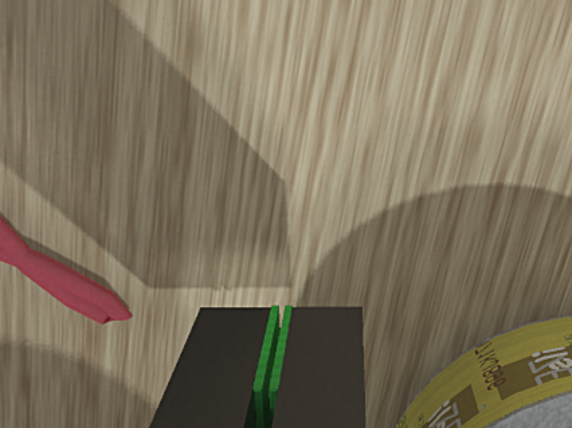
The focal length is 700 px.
The TCP must translate sideways to align with the spot at (474, 177), by 36 mm right.
Depth-wise, along the approach, the spot at (474, 177) lies in front of the fingers by 19 mm.
Seen from the hand camera, aiming at the spot at (474, 177) calls for a shift up.
